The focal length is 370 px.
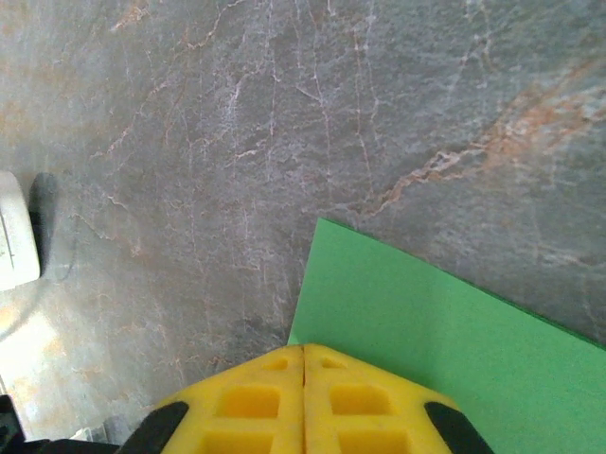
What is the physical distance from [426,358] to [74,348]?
251 millimetres

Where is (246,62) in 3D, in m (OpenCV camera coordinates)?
(-0.018, -0.047, 0.107)

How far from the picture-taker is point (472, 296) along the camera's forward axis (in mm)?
67

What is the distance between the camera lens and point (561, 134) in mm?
57

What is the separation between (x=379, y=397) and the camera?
7.0 centimetres

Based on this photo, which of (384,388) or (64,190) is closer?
(384,388)

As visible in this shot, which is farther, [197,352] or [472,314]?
[197,352]

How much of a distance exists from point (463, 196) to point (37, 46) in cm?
31.5

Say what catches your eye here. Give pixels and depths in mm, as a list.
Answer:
- paper [436,322]: 72 mm

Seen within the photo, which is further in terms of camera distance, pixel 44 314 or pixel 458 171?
pixel 44 314

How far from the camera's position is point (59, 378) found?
273 millimetres

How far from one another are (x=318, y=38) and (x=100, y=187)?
153 mm

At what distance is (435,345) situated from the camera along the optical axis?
0.236ft

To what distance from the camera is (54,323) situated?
272 millimetres

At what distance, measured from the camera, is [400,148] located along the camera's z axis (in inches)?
3.00

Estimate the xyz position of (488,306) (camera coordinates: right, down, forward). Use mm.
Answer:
(32, 15, 65)

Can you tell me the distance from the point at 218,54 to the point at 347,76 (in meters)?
0.05

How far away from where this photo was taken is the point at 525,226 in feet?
0.20
